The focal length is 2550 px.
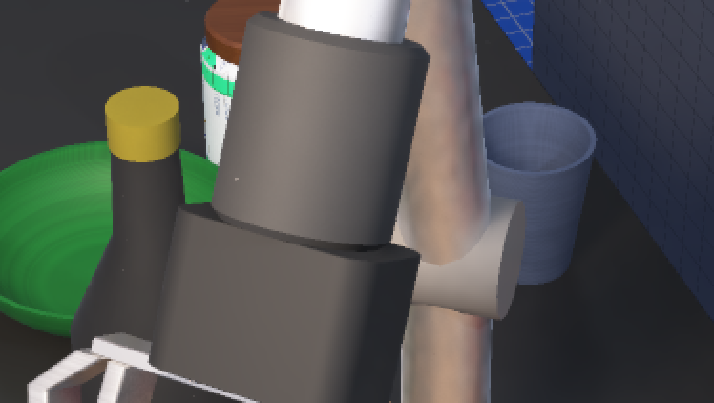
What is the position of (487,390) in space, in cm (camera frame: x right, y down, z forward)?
(6.1, 8.8, 118.9)

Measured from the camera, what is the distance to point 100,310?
1074 mm

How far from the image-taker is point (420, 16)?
0.99m

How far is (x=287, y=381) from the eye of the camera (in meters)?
0.82

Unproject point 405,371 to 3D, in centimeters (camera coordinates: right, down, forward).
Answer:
(2.3, 7.9, 117.9)

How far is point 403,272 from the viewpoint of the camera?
83.1 cm

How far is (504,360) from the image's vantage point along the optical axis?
1.37m

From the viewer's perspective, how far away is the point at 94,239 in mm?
1457

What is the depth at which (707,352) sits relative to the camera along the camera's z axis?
1.38 metres

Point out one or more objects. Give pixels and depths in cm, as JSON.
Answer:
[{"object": "cup", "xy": [543, 193], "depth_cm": 138.0}]

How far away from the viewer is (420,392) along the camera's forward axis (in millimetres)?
1176
